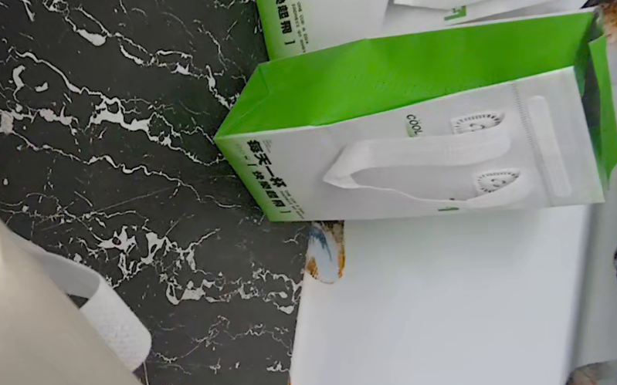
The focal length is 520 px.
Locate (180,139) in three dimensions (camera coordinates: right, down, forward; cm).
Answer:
(-11.5, -4.6, 46.7)

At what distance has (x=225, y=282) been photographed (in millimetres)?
523

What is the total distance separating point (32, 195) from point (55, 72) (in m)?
0.088

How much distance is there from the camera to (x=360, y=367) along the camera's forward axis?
61.3 centimetres

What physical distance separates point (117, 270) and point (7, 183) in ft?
0.394

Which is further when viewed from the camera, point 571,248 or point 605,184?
point 571,248

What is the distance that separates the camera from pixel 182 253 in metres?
0.471

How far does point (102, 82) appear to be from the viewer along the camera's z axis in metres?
0.396

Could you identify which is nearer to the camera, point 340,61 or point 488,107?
point 488,107

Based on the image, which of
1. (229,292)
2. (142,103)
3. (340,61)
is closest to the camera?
(142,103)

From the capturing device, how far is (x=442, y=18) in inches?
18.75

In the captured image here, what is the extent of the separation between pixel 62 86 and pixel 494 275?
0.430 metres

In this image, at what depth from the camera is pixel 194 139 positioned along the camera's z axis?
19.00 inches

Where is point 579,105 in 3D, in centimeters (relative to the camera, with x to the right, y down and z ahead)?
(14.7, -4.5, 38.7)

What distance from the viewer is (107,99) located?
0.399m

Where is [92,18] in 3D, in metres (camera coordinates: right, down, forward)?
(-0.166, -0.130, 0.389)

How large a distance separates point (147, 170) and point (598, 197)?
31.7cm

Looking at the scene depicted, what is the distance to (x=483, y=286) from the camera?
0.574m

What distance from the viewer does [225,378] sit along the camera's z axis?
52.5cm

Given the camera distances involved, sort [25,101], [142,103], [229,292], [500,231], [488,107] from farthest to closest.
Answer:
[500,231]
[229,292]
[142,103]
[488,107]
[25,101]

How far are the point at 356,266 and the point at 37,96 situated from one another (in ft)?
1.338

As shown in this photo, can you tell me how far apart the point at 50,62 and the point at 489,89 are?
0.963 ft
